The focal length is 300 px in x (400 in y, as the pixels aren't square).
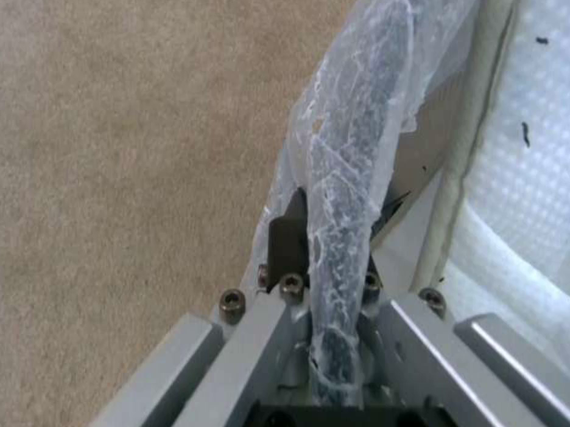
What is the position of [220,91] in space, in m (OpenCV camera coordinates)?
(-0.099, -0.141, 0.454)

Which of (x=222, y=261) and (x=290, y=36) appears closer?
(x=222, y=261)

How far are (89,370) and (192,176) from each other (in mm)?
216

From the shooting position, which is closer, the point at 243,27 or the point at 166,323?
the point at 166,323

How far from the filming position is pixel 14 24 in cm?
43.1

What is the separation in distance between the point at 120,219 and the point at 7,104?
207mm

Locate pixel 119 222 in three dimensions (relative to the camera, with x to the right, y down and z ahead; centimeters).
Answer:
(-21.8, 0.9, 38.5)

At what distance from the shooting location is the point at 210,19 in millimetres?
482

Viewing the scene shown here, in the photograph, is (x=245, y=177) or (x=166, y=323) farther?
(x=245, y=177)

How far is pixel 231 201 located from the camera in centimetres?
41.4

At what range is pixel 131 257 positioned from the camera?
14.84 inches

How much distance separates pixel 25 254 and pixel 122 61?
0.24 m

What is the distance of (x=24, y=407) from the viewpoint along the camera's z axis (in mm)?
322

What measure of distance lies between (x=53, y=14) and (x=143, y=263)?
1.086ft

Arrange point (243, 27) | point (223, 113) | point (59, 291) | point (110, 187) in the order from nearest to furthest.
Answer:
point (59, 291) → point (110, 187) → point (223, 113) → point (243, 27)

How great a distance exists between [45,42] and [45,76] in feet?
0.15

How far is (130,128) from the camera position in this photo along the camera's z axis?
41.9 centimetres

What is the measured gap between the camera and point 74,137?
40.4cm

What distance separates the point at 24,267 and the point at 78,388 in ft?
0.43

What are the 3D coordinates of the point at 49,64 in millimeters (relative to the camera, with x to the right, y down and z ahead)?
(-344, -163, 424)

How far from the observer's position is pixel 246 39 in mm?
483

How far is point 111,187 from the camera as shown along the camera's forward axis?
0.40 meters

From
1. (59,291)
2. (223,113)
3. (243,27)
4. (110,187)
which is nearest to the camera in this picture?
(59,291)
